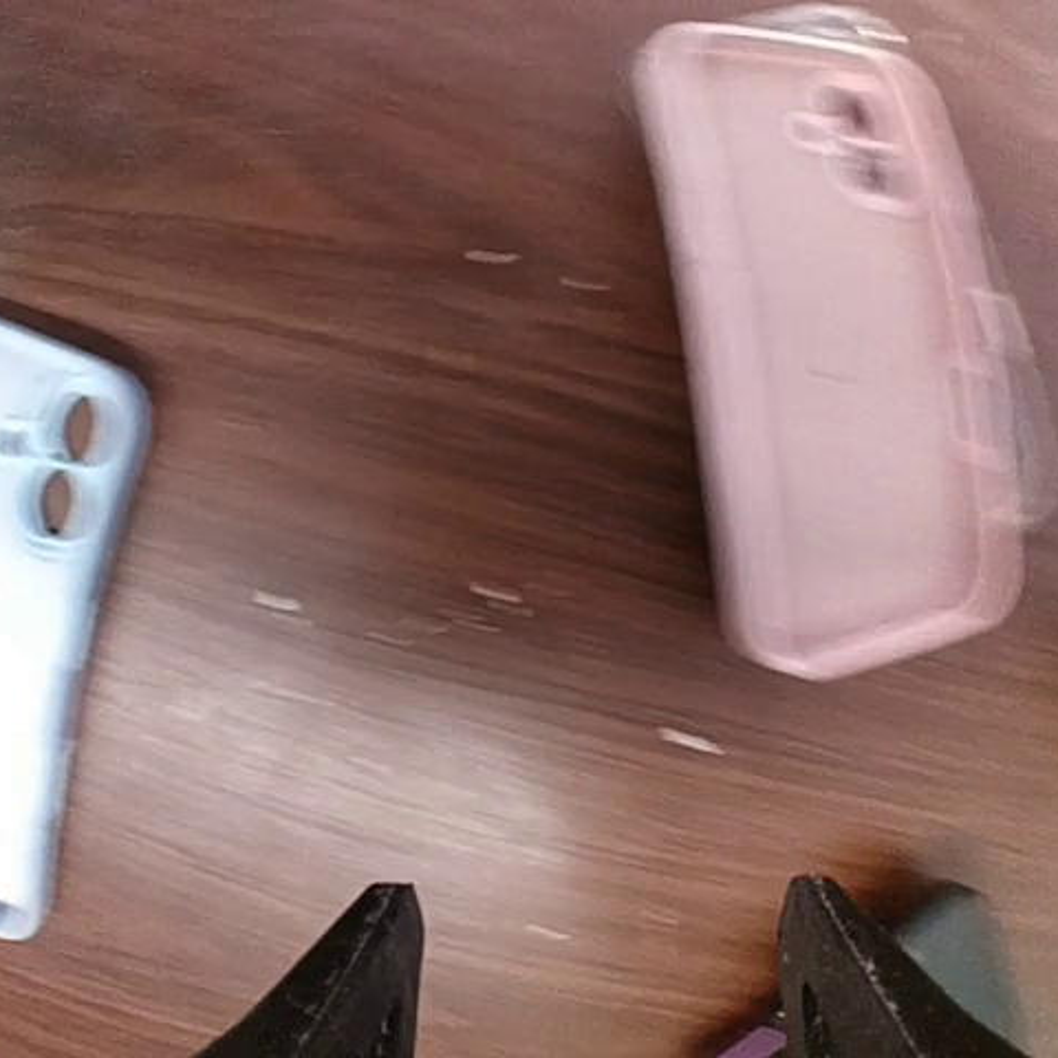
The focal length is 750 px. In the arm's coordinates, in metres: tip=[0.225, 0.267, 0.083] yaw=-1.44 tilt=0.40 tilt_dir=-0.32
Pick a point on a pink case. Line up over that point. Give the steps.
Pink case: pixel (847, 325)
Spot straight below the gripper: (535, 737)
Offset right in the image: about 0.074 m
Offset up in the image: about 0.095 m
Image right, in the arm's axes = (cos(yaw), sin(yaw)) = (cos(-1.44), sin(-1.44)) = (0.130, -0.991)
Image up, in the arm's axes = (-sin(yaw), cos(yaw)) = (0.991, 0.130)
Move = offset right * image right + offset up * image up = 0.074 * (0.130, -0.991) + 0.095 * (0.991, 0.130) = (0.104, -0.061) m
Target = tip + move = (0.225, 0.267) + (0.104, -0.061) = (0.329, 0.206) m
Length of the move = sqrt(0.104^2 + (-0.061)^2) = 0.121 m
Already lined up (within 0.02 m)? 0.121 >= 0.02, so no
